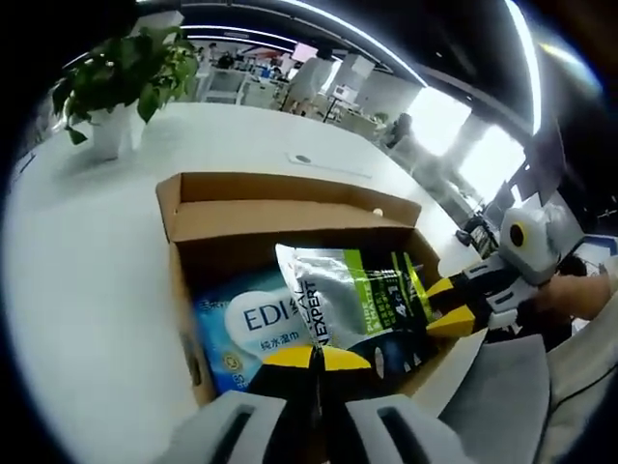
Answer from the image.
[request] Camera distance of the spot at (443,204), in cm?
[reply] Around 198.9 cm
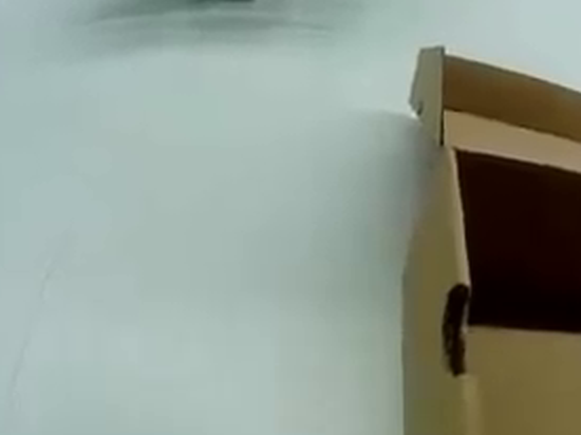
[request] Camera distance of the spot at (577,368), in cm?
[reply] Around 18.3 cm
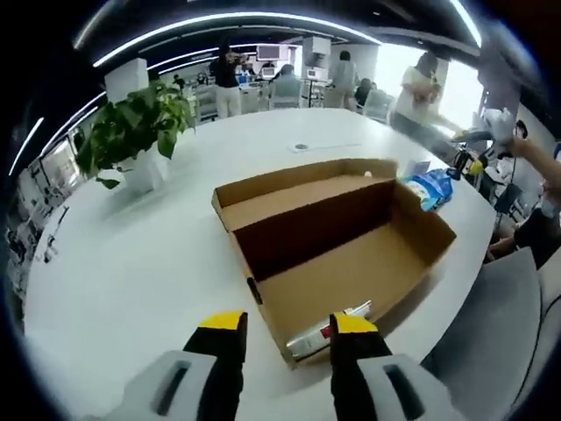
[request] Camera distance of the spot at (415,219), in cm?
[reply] Around 27.0 cm
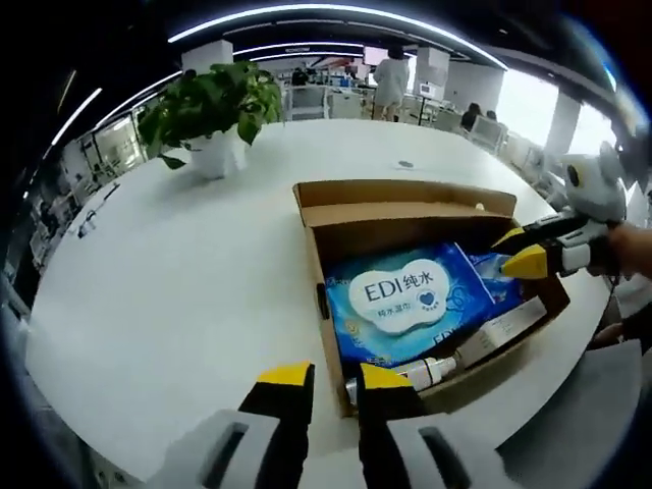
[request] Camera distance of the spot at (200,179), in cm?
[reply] Around 44.7 cm
